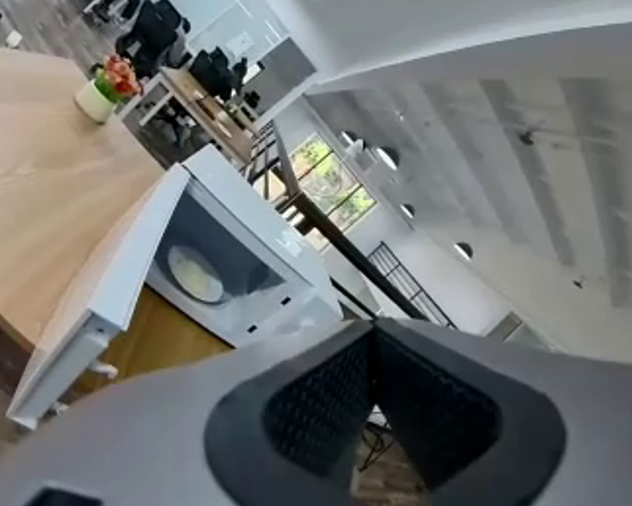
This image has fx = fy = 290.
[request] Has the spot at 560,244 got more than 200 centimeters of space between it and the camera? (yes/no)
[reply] Yes
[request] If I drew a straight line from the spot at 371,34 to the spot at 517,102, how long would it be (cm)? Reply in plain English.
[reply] The distance from the spot at 371,34 to the spot at 517,102 is 283.7 centimeters.
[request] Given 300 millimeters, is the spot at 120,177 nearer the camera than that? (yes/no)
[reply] No
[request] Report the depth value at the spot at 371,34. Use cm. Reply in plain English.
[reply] Seen from the camera, the spot at 371,34 lies at a depth of 406.6 centimeters.
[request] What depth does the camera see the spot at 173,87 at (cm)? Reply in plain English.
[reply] The spot at 173,87 has a depth from the camera of 185.5 centimeters.
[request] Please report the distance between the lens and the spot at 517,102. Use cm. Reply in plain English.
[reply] From the viewpoint of this photo, the spot at 517,102 is 276.9 centimeters away.
